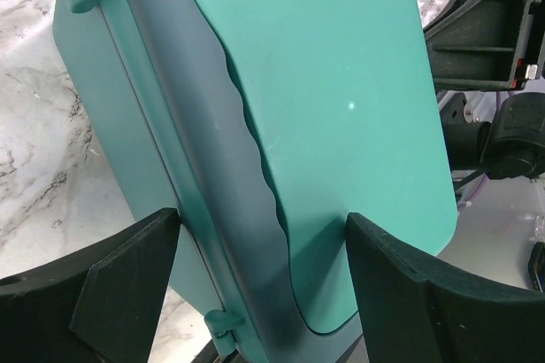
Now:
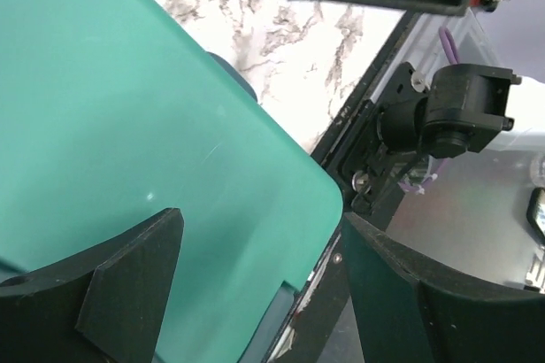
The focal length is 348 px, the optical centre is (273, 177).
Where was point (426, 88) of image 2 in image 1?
[474, 120]
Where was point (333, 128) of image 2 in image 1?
hidden
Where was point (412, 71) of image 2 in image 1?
[465, 102]
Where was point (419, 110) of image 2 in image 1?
[482, 131]
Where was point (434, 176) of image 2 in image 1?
[468, 203]
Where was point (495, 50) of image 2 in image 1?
hidden
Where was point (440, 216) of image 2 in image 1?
[464, 245]
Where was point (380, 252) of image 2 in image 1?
on the gripper
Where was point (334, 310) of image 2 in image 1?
hidden
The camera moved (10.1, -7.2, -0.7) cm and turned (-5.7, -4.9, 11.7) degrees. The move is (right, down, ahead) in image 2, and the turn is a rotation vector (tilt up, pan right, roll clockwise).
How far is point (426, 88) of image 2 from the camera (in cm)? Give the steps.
Same point in image 1: (474, 120)
Lens distortion: small
Corrected for the turn = (474, 120) rotated by (5.7, 4.9, -11.7) degrees = (501, 33)
Disparity in x = 501 - 426 = 75 px
Pixels from centre = 501 - 273 = 228 px
Depth = (focal length × move right - pixels from centre × move ahead) / disparity = (348 × 10.1 - 228 × (-0.7)) / 75 = (3514.8 - (-159.6)) / 75 = 3674.4 / 75 = 49.0 cm
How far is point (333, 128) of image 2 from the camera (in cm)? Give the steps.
Same point in image 1: hidden, so can't triangulate
Depth by eye ≈ 41.8 cm
